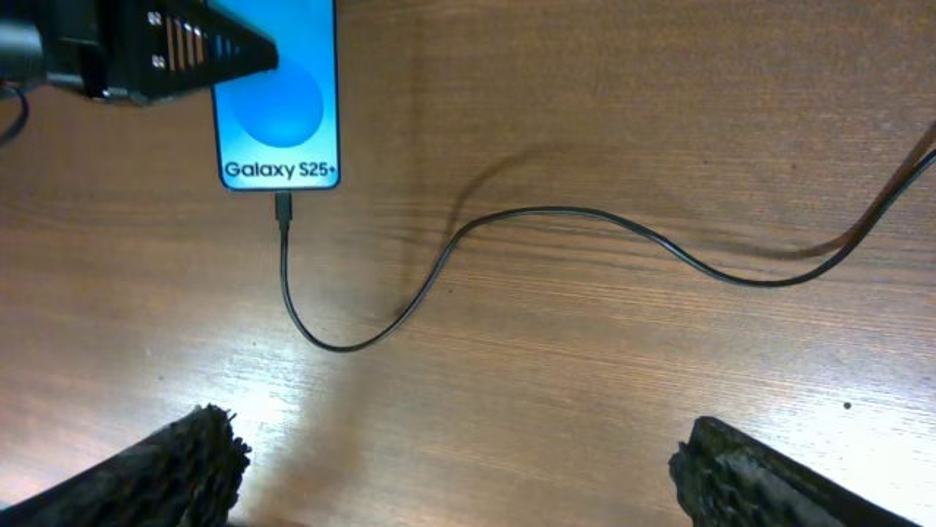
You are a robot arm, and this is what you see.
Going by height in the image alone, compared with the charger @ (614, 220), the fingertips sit lower.
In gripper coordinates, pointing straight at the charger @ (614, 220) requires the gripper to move down.
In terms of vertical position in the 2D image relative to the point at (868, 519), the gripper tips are further up.
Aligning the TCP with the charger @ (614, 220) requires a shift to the right.
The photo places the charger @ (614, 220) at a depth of 31.5 cm.
